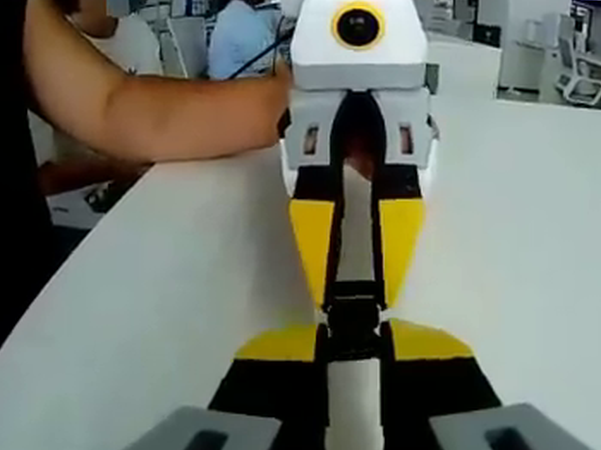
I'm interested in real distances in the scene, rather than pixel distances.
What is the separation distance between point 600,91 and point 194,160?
129.60 inches

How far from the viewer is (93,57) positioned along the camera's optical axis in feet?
1.049

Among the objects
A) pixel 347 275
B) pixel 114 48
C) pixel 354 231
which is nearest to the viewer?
pixel 347 275

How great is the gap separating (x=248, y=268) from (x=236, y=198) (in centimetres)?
9.1

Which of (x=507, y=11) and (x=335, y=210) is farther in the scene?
(x=507, y=11)

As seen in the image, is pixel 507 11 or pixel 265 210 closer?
pixel 265 210

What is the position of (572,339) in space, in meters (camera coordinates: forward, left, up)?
(0.145, -0.137, -0.067)

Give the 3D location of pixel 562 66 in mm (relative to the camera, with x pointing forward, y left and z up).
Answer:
(2513, -2438, 1431)

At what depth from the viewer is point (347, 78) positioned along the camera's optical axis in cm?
17.9

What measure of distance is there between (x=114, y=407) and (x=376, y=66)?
0.690 feet

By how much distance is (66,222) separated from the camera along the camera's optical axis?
1.896 feet

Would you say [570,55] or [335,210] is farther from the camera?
[570,55]

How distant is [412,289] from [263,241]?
0.103m

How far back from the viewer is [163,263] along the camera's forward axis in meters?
0.224

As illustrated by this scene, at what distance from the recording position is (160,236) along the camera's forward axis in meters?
0.251

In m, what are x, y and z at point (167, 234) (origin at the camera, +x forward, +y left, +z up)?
(0.253, 0.097, -0.009)

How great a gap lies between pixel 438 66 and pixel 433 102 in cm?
148.2

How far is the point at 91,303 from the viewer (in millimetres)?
190

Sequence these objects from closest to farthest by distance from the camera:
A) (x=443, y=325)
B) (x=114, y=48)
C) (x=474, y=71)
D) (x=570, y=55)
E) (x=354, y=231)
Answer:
(x=443, y=325)
(x=354, y=231)
(x=114, y=48)
(x=474, y=71)
(x=570, y=55)

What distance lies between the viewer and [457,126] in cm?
44.5

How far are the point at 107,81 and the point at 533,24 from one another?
4474 mm

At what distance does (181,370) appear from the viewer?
15.7 cm

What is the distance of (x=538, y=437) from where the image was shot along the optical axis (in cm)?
4.7
